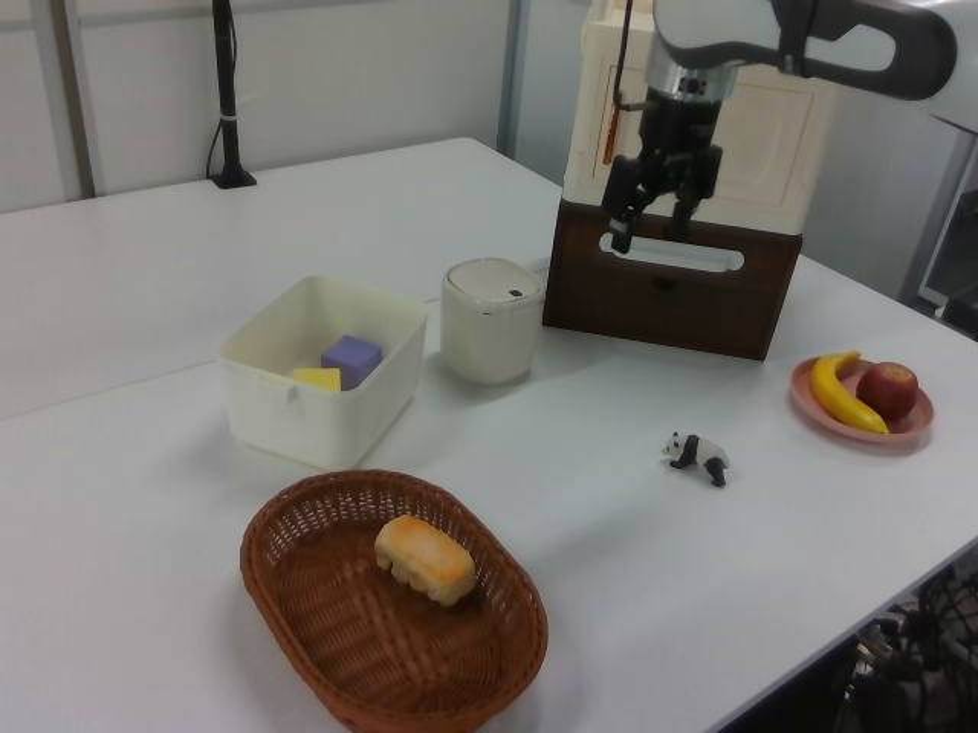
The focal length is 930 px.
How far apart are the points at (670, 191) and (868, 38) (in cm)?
34.0
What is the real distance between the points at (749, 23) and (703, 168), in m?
0.303
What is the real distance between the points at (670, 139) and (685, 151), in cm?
2.0
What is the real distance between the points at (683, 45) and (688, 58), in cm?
1.4
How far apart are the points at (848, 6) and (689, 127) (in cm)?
26.2
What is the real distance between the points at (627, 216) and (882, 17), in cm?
35.3
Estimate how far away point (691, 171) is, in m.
0.963
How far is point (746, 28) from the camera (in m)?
0.708
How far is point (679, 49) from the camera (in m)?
0.759
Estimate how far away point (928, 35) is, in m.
0.619
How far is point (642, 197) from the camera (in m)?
0.951
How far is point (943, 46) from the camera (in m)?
0.617
